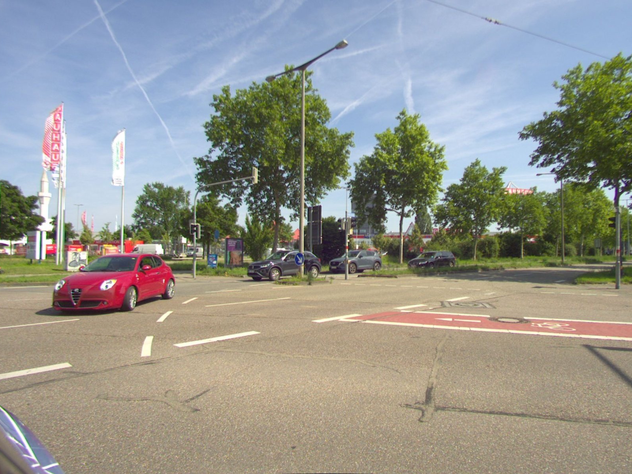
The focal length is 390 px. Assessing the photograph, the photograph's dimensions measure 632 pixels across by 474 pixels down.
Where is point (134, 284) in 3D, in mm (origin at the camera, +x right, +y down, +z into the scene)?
(-4653, 1190, 10343)

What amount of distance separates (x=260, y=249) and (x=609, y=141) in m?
27.1

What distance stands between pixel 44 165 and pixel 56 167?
778 mm

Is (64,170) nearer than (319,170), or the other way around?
(319,170)

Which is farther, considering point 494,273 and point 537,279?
point 494,273

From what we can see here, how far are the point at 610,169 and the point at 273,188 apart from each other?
20.1 meters

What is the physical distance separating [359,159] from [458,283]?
66.8 ft

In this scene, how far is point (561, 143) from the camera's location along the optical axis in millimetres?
23954

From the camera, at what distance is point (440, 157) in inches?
1367

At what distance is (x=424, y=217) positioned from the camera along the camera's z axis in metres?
40.2

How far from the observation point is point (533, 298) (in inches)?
514

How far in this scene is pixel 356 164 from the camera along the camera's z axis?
36.6m

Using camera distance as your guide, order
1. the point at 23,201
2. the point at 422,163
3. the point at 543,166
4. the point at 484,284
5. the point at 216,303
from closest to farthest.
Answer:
the point at 216,303 < the point at 484,284 < the point at 543,166 < the point at 422,163 < the point at 23,201

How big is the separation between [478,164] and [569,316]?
41.8m

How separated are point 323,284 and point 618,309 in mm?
10870

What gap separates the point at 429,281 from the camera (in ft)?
63.9

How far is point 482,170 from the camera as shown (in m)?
46.1

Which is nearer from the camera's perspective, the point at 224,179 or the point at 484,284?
the point at 484,284

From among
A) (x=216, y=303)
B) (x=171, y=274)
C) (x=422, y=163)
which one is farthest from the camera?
(x=422, y=163)

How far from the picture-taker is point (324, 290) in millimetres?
15431

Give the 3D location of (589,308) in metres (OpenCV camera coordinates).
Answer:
(7.54, 1.91, 10.57)

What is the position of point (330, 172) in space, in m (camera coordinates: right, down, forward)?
(1.00, -4.15, 26.09)

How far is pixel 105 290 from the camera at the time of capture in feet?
32.0
